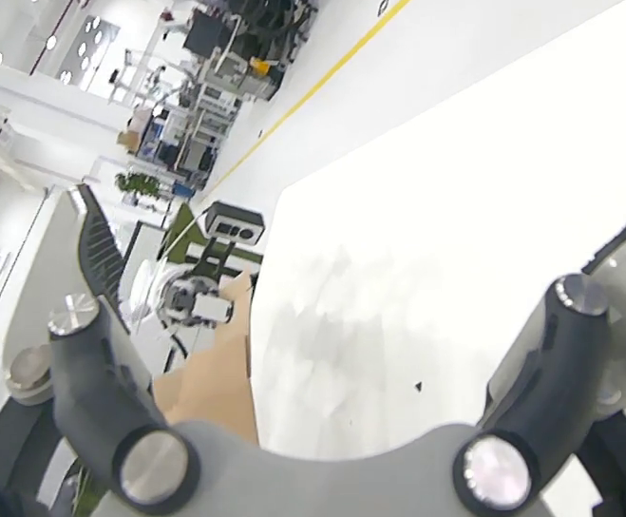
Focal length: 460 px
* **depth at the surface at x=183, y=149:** 576 cm
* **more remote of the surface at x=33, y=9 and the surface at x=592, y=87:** The surface at x=33, y=9
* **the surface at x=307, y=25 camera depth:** 371 cm
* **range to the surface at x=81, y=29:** 623 cm
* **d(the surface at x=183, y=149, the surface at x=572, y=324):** 610 cm
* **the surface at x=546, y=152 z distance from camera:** 32 cm
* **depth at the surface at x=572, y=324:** 7 cm
